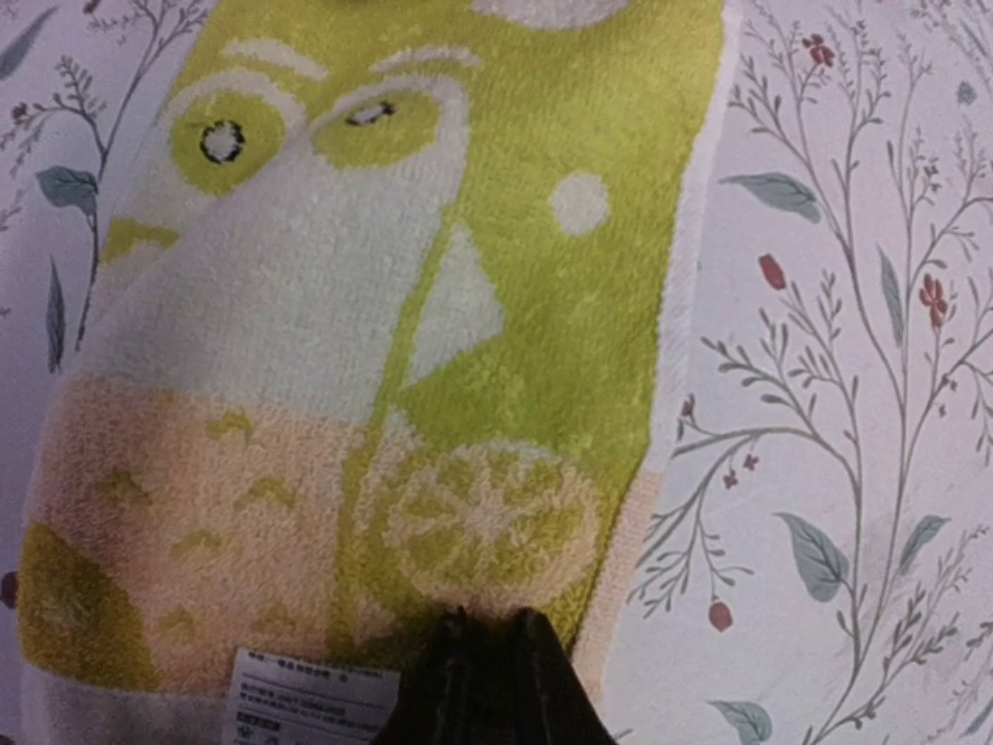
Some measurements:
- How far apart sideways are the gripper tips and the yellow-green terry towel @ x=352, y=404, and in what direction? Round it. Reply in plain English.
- Maybe 0.02 meters to the left.
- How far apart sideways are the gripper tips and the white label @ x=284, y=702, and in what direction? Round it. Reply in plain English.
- Maybe 0.04 meters to the left.
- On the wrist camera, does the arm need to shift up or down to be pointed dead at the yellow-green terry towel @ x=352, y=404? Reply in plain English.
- Go up to aim at the yellow-green terry towel @ x=352, y=404.
